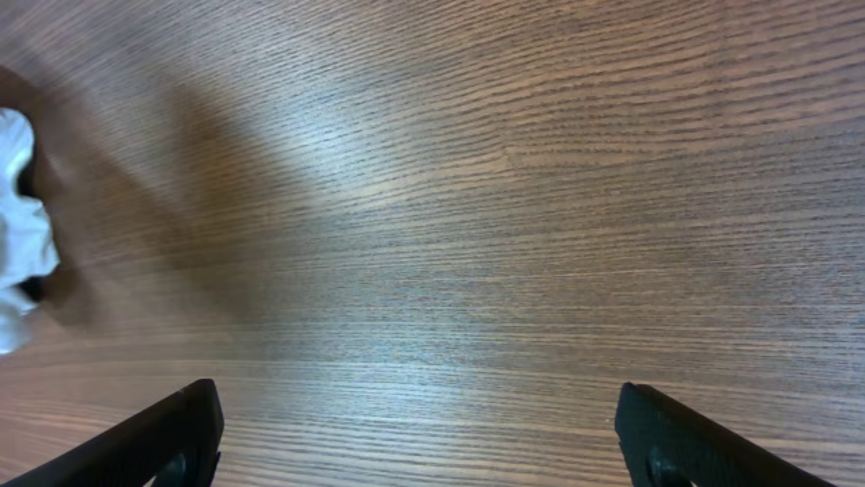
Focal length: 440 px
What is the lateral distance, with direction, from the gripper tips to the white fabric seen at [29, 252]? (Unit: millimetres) The side-to-side move that centers the gripper on the white fabric seen at [29, 252] is 297 mm to the left.
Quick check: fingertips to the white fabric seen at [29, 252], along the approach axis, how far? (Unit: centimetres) Looking down the gripper's axis, the fingertips are behind the white fabric seen at [29, 252] by 21.5 cm.
